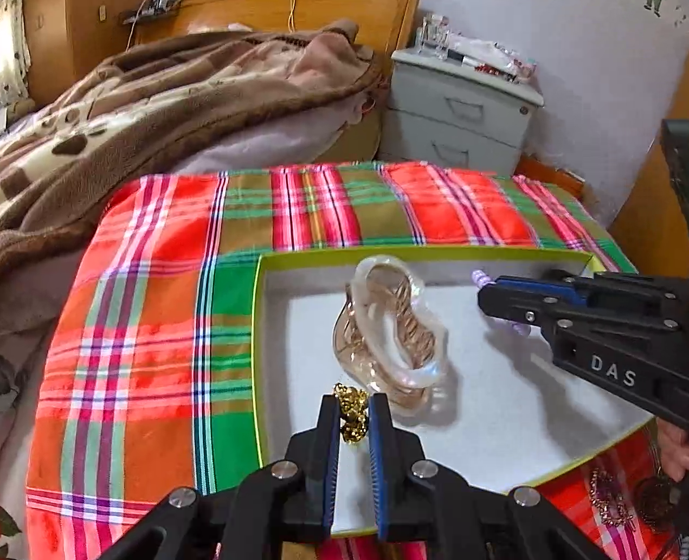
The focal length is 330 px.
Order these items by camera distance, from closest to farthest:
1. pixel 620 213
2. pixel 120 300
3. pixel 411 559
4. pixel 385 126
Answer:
pixel 411 559
pixel 120 300
pixel 385 126
pixel 620 213

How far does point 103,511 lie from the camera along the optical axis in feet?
0.34

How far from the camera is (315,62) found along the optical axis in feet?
2.25

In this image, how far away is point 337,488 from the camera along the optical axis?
13.2 centimetres

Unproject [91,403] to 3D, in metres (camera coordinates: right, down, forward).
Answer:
(-0.149, 0.066, 0.143)

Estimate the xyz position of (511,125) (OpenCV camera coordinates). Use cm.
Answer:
(43.0, -41.9, 73.2)

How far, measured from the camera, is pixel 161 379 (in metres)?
0.16

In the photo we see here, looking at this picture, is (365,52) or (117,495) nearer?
(117,495)

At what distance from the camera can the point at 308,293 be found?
0.697ft

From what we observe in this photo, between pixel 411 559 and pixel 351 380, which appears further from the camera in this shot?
pixel 351 380

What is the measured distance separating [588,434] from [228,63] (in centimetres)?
111.6

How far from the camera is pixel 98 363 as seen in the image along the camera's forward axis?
0.529 ft

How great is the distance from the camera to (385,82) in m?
0.80

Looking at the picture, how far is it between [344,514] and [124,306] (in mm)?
188

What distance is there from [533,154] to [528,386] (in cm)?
114.1

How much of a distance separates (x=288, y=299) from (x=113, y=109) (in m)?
0.84

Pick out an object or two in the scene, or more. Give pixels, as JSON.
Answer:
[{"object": "gold bead chain", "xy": [352, 412]}]

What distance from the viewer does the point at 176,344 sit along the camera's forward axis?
7.03 inches
